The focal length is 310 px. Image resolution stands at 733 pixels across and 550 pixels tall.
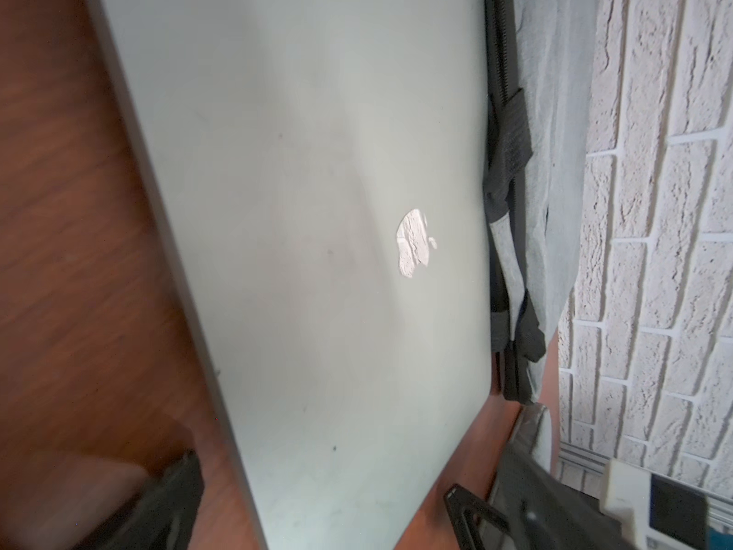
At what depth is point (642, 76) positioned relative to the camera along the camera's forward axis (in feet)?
1.318

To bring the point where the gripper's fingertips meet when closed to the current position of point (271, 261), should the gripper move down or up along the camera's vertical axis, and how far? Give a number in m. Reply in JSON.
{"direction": "up", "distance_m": 0.055}

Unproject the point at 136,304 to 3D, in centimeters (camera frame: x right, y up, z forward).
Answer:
(-5.9, -0.7, 7.6)

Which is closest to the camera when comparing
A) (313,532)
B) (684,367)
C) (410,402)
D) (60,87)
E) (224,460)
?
(60,87)

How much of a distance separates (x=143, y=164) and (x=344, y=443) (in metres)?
0.119

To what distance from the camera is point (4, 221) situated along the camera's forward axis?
58mm

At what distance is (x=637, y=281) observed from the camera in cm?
50.7

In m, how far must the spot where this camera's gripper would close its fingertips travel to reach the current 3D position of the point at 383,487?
0.084

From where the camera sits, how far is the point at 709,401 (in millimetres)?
539

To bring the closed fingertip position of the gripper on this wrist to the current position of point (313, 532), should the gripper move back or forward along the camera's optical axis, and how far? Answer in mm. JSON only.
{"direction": "forward", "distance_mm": 29}

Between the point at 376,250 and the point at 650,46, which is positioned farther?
the point at 650,46

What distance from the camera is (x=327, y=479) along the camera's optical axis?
0.126m

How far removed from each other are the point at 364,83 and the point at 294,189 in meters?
0.055

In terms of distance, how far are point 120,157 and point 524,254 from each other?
25.7cm

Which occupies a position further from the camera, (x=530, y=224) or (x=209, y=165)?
(x=530, y=224)

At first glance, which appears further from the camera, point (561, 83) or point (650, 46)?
point (650, 46)

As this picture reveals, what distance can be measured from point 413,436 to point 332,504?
65 mm

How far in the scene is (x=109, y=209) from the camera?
7.0 centimetres

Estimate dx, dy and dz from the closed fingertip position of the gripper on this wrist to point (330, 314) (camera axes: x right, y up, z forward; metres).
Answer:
(-0.011, 0.037, 0.025)

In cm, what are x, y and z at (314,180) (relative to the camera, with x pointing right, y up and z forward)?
(-1.9, 3.1, 10.7)

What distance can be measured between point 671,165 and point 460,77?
0.422 metres

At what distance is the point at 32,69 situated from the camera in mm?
59

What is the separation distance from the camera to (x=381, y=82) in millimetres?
131

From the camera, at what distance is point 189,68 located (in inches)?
2.94

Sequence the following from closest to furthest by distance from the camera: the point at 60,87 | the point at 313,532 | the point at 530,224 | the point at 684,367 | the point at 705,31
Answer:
the point at 60,87 → the point at 313,532 → the point at 530,224 → the point at 705,31 → the point at 684,367

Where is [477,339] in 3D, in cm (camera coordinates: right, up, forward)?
(8.8, -4.9, 25.0)
